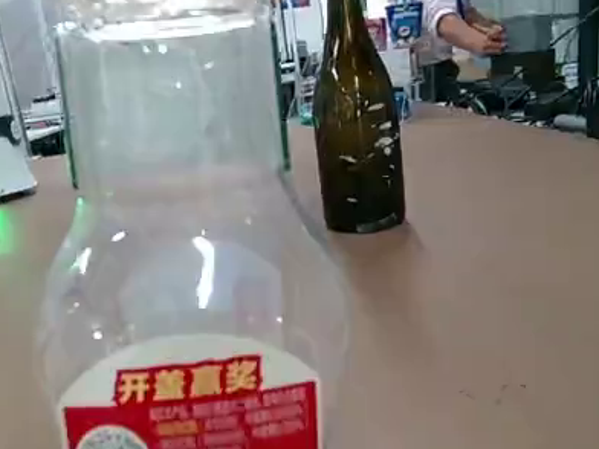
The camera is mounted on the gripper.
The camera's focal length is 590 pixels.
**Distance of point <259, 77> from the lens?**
That's 10.7cm.

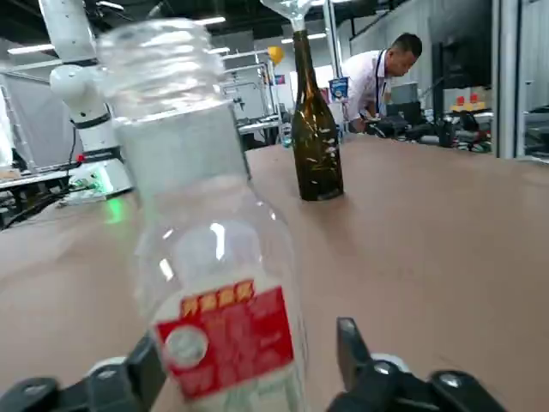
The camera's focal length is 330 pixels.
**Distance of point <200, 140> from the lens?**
That's 9.9cm.

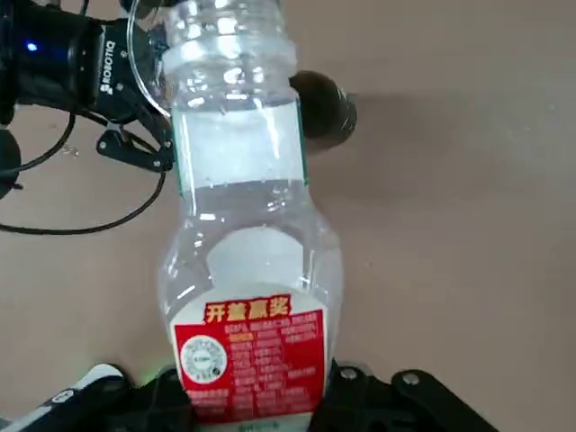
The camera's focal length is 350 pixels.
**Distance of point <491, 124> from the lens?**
That's 48.9cm.

